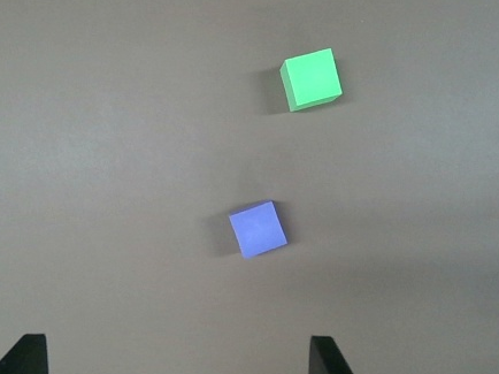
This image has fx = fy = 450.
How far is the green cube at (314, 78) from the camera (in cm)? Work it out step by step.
Physical span ≈ 6.8 cm
Edges: (284, 86), (336, 73)
Apparent span = sqrt((336 - 284)^2 + (86 - 73)^2) = 54 px
Depth = focal length * physical span / apparent span = 450 * 6.8 / 54 = 56.7 cm
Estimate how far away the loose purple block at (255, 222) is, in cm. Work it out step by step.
Physical span ≈ 6.3 cm
Edges: (249, 206), (266, 251)
Apparent span = sqrt((266 - 249)^2 + (251 - 206)^2) = 48 px
Depth = focal length * physical span / apparent span = 450 * 6.3 / 48 = 59.1 cm
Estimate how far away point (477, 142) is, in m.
0.620
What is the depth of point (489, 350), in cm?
63.1
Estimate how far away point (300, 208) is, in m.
0.636
